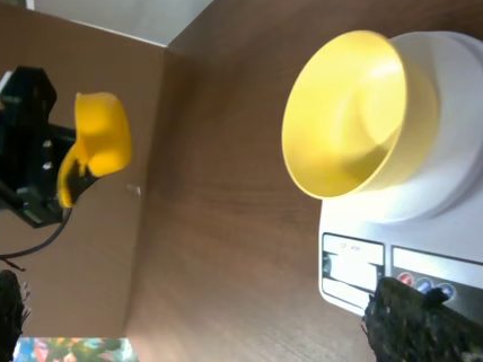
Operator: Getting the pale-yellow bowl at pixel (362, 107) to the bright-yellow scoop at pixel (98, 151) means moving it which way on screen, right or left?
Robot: left
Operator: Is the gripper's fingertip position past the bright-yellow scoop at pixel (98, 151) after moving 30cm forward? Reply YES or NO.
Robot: YES
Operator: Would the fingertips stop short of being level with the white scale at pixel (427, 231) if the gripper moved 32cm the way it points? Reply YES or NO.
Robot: NO
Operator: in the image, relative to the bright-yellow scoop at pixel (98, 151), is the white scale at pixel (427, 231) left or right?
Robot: right
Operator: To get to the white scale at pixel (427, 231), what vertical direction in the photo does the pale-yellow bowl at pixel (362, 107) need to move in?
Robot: down
